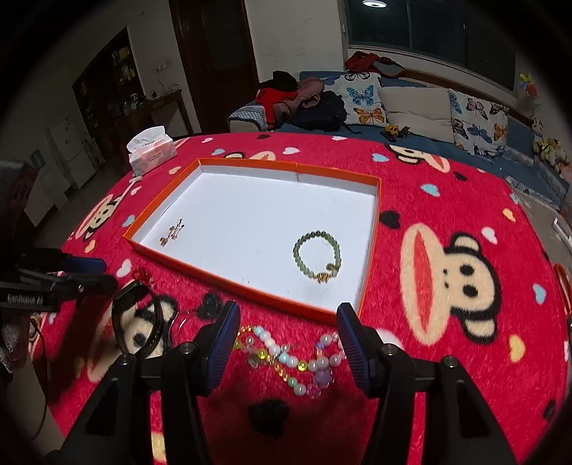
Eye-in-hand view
> Camera-to-tissue pack @ x=152, y=152 range?
about 41.4 centimeters
> Which has the lower depth value, the spot at pixel x=434, y=90 or the spot at pixel x=433, y=331?
the spot at pixel x=433, y=331
> Find the distance between the spot at pixel x=362, y=331 and the camera.
about 8.9 centimeters
> Less than 37 centimeters from the camera: is that where the orange-rimmed white tray @ x=229, y=288 is?
yep
> The spot at pixel x=287, y=273 is how far from the camera?
about 21.5 centimeters
> Now determine: the spot at pixel x=103, y=304 or the spot at pixel x=457, y=336, which is farther from the camera?
the spot at pixel x=103, y=304
> Taking depth into account, what's the distance between the tissue pack @ x=152, y=152 and the orange-rimmed white tray @ x=229, y=288?
about 43.1 centimeters
